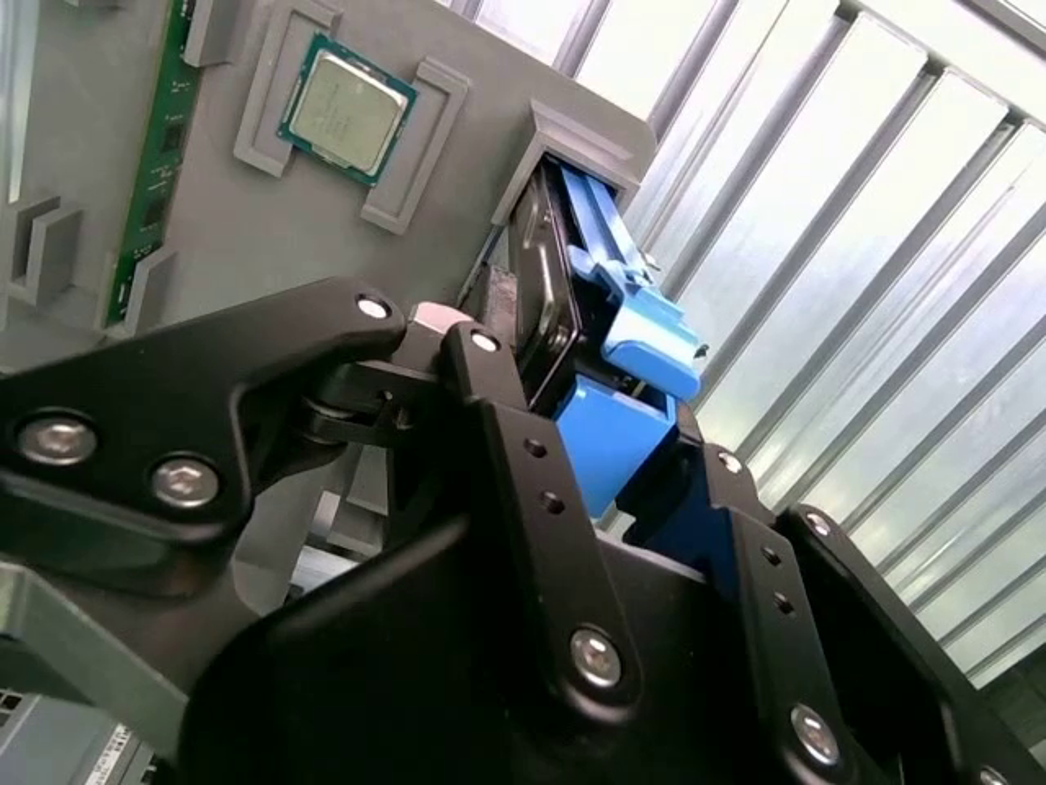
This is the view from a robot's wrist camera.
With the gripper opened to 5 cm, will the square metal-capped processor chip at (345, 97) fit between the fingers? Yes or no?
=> yes
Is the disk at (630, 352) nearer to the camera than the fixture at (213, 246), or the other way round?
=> disk
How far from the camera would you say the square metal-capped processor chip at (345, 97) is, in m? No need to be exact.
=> 0.21
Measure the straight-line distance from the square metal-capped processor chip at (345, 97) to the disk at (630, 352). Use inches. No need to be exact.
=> 6
